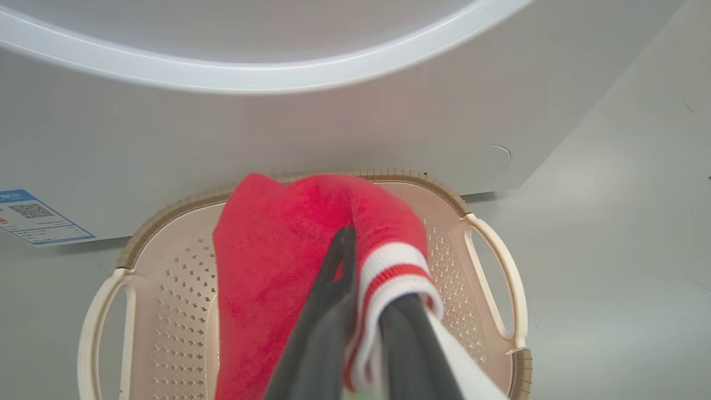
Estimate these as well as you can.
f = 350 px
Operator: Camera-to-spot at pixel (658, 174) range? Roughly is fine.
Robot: 20 in.
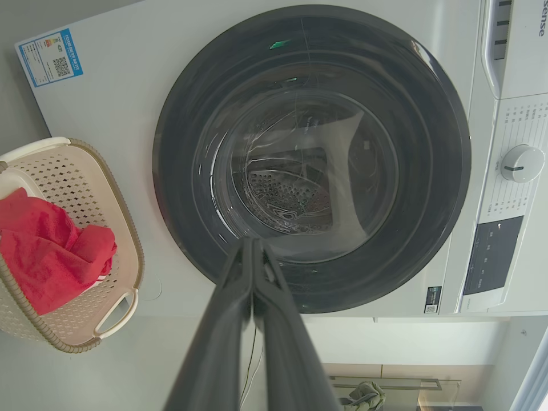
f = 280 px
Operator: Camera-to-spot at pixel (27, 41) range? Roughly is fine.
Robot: 15 in.
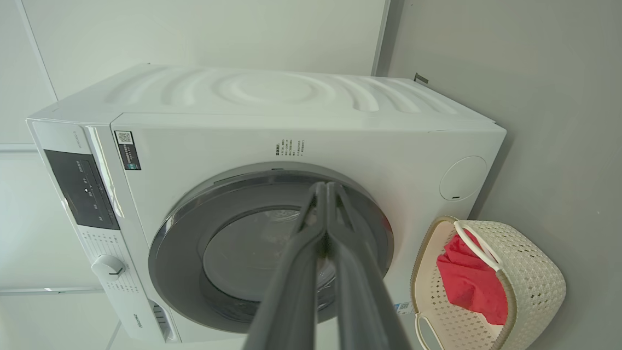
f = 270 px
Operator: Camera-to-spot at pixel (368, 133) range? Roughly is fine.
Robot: 16 in.
